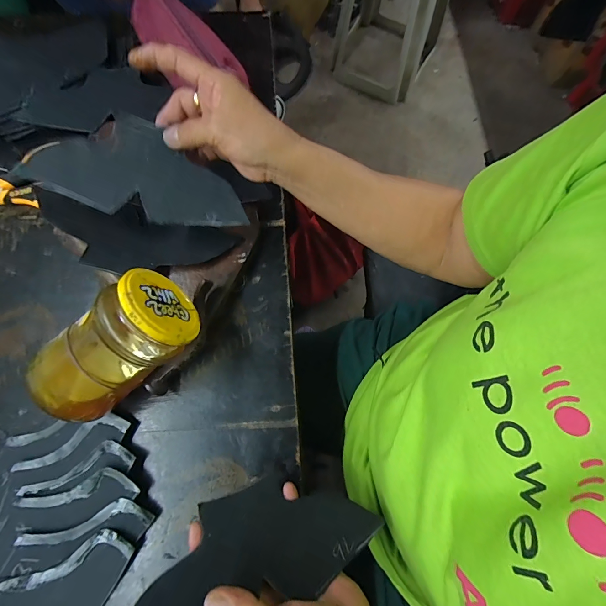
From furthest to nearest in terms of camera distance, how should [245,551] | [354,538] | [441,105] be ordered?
[441,105], [354,538], [245,551]

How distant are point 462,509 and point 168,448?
257 millimetres

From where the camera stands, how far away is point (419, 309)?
0.466 meters

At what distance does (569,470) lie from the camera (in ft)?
0.561

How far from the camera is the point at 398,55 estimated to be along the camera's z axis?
4.353ft

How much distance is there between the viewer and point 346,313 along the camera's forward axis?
3.763 ft

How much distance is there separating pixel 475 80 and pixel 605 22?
0.389 meters

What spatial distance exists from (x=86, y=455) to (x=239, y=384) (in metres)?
0.151

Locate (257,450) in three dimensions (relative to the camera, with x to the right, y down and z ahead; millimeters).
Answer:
(-44, 143, 325)

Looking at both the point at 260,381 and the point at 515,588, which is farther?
the point at 260,381

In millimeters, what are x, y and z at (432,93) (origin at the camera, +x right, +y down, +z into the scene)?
(507, -820, 1334)

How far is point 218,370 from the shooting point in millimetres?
346

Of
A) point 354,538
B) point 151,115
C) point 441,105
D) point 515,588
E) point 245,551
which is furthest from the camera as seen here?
point 441,105

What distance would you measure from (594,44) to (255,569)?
1.741 meters

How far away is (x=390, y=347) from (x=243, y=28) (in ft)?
1.617

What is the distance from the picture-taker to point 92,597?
28.2 cm

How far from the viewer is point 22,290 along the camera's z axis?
1.204 ft

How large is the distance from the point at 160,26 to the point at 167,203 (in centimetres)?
25.4

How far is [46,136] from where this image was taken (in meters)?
0.402

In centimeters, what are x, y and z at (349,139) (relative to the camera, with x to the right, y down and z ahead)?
(19.4, -68.3, 142.6)

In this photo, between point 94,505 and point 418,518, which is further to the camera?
point 94,505

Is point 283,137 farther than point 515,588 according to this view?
Yes

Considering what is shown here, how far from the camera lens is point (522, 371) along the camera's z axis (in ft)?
0.625
